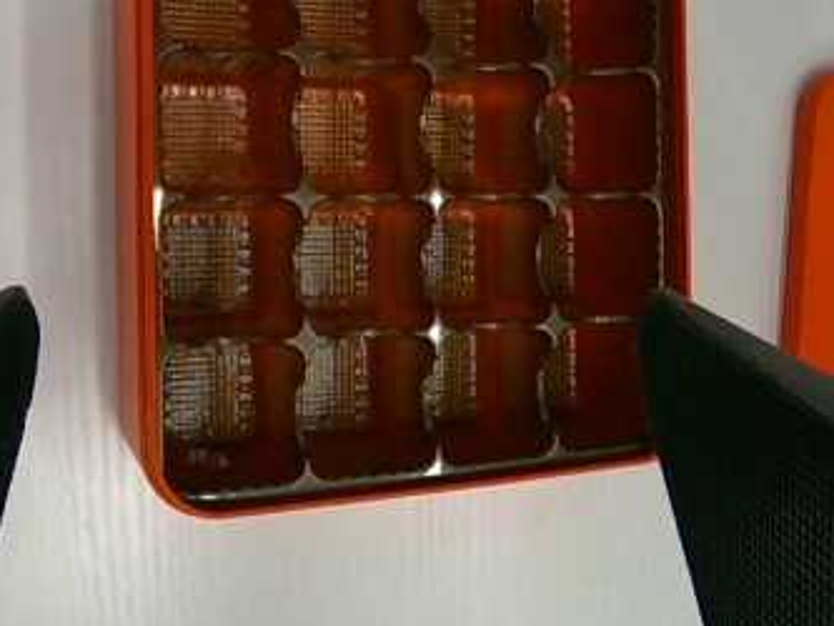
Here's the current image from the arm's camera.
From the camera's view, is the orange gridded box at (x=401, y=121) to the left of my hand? Nope.
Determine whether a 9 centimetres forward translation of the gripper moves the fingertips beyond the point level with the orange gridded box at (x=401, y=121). Nope.
